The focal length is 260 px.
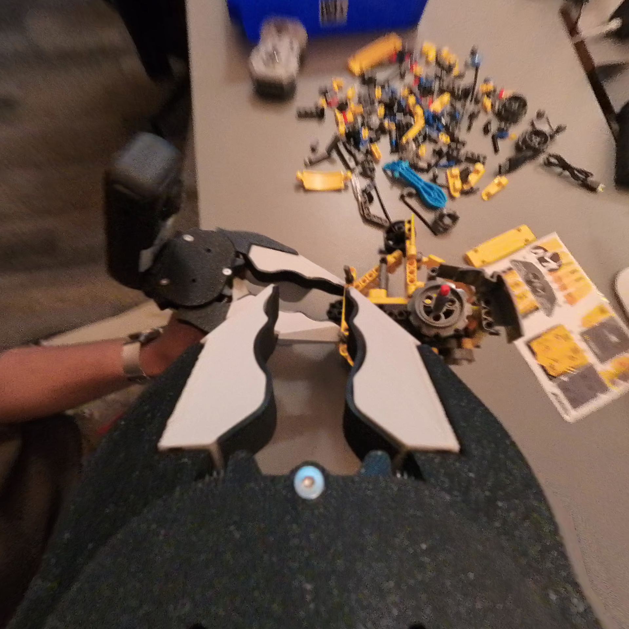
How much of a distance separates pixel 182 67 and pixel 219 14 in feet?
3.99

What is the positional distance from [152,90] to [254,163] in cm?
145.2

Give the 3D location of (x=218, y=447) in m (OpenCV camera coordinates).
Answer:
(-0.023, 0.031, 0.062)

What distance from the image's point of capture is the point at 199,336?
0.21 meters

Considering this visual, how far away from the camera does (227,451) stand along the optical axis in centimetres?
6.4

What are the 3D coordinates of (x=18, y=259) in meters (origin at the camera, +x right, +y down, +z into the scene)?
(-1.249, -0.230, 1.114)

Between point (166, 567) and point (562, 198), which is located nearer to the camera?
point (166, 567)

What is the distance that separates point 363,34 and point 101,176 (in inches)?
51.76

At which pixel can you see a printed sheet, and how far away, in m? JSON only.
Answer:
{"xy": [561, 323], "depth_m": 0.312}

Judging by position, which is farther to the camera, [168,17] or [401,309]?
[168,17]

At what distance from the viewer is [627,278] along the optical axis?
12.61 inches

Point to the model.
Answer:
(401, 289)

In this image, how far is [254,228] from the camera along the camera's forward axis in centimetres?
34.1

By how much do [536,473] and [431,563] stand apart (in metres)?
0.34

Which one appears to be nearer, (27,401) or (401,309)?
(401,309)

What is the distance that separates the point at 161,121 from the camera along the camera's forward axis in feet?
4.03

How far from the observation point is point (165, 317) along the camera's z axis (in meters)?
0.49

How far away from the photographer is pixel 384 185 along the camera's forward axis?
354 millimetres

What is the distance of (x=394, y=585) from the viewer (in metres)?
0.04
